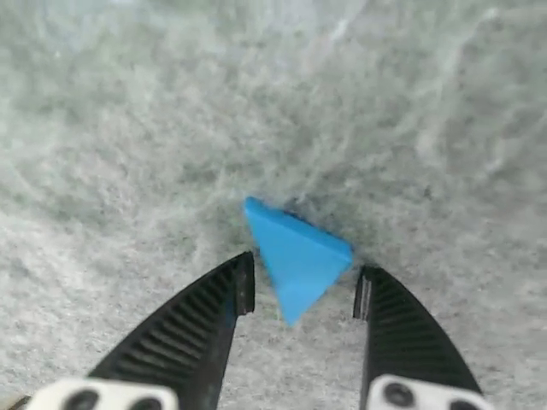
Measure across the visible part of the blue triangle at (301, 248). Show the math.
True size ≈ 2.2 cm
Edges: (264, 262), (334, 236)
Size in the image = √((334 - 264)² + (262 - 236)²) = 75 px
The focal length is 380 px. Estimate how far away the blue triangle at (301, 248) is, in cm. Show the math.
Distance = focal length · true size / size in the image = 380 · 2.2 / 75 = 11.1 cm
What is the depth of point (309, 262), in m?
0.11
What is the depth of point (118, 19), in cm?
8.8
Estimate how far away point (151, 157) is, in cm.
10.7
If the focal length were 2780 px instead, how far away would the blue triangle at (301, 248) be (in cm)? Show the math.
Distance = focal length · true size / size in the image = 2780 · 2.2 / 75 = 81.5 cm
